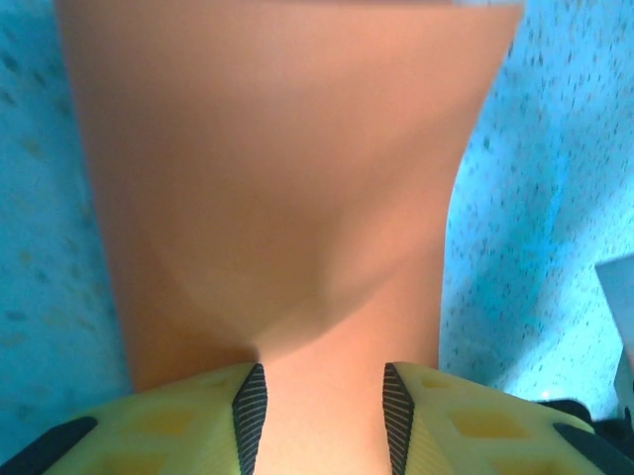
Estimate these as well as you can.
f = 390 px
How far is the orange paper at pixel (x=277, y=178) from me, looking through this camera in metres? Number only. 0.079
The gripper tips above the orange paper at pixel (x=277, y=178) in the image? no
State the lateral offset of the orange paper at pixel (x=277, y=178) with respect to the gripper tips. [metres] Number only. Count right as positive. -0.009
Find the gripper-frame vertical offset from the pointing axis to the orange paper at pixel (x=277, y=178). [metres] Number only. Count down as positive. -0.047
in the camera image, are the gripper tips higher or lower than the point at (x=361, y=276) lower
